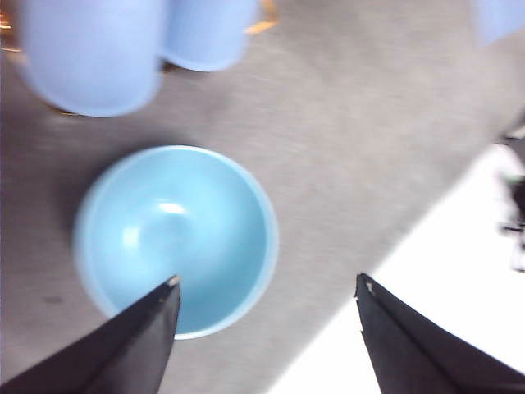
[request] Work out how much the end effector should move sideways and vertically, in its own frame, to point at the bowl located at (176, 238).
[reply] 7.1 centimeters left, then 5.7 centimeters down
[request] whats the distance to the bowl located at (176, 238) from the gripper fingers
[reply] 17.5 centimeters
